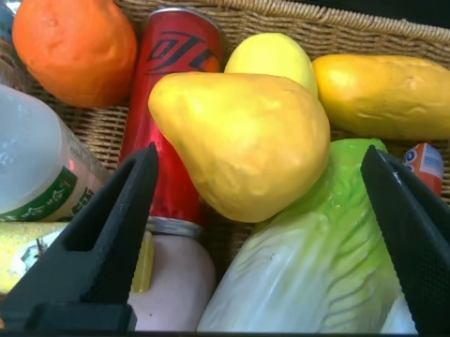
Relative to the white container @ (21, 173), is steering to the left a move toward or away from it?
Toward

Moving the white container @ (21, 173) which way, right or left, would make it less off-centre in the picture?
Right

